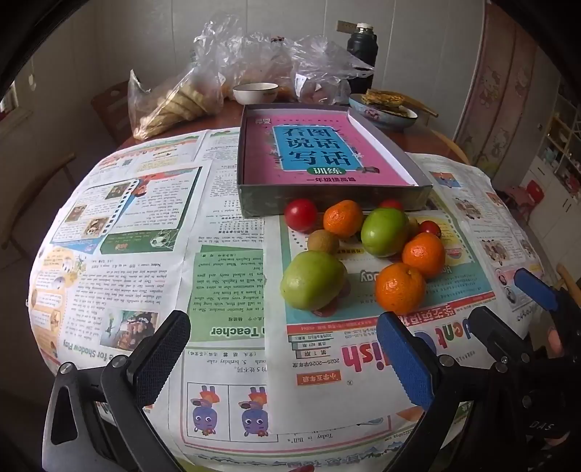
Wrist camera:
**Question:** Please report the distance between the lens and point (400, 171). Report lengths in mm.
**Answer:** That's 281 mm.

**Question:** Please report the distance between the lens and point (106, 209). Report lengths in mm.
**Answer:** That's 238 mm.

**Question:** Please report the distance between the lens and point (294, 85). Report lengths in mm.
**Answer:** That's 471 mm.

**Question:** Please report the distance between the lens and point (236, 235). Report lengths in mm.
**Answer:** That's 212 mm.

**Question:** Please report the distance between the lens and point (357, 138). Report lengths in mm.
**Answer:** That's 355 mm.

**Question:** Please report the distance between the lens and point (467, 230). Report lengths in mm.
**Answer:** That's 237 mm.

